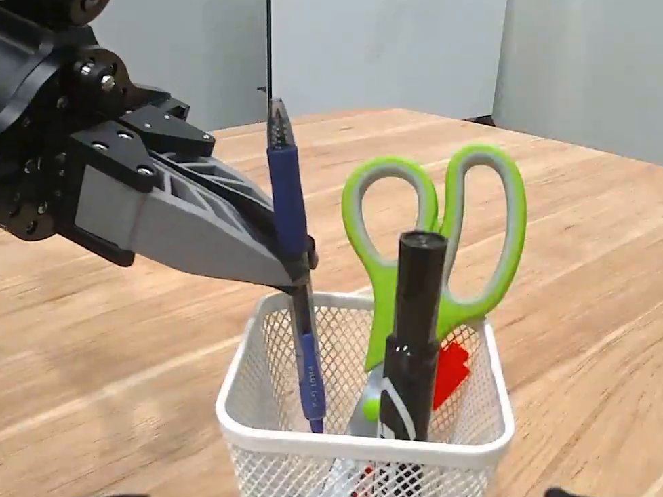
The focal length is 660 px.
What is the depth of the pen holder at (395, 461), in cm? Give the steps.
Actual span ≈ 8.4 cm
Opposite edges: (229, 447), (494, 470)
Apparent span = √((494 − 229)² + (470 − 447)²) = 266 px
Depth = focal length × actual span / apparent span = 660 × 8.4 / 266 = 20.8 cm
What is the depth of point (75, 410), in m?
0.38
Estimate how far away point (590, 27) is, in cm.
258.9
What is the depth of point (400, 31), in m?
2.39
